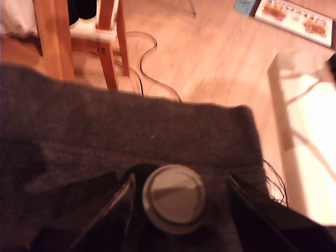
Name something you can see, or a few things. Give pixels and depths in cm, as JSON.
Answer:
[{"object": "dark grey coffee capsule", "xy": [174, 199], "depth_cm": 12.0}]

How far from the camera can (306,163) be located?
0.187 metres

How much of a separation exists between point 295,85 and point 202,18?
155.5 centimetres

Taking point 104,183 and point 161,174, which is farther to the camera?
point 104,183

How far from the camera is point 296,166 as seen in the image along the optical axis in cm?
18.9

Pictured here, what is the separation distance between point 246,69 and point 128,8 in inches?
33.97

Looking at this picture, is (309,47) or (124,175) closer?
(124,175)

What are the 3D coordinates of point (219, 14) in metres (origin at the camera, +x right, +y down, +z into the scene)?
(0.352, -0.799, 1.674)

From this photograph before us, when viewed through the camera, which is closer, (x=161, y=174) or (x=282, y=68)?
(x=161, y=174)

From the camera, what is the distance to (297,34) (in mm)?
1668

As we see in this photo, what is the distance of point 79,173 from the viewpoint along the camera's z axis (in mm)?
153

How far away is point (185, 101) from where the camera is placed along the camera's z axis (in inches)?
46.50

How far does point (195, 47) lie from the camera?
56.16 inches

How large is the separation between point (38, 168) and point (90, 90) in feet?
0.242

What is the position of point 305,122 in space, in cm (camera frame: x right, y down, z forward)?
(11.8, -0.5, 20.8)

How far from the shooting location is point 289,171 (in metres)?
0.193

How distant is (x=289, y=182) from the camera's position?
190 millimetres

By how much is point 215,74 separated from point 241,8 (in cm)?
77.5
